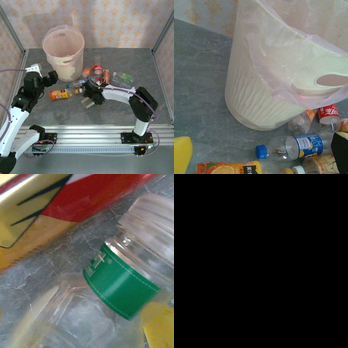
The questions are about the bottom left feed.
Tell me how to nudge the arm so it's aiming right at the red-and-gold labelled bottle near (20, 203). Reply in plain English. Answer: Aligning the claw with the red-and-gold labelled bottle near (20, 203) in the gripper's own frame takes 1.7 cm left and 6.3 cm up.
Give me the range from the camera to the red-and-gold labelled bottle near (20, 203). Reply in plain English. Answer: The estimated depth of the red-and-gold labelled bottle near (20, 203) from the camera is 5.3 cm.
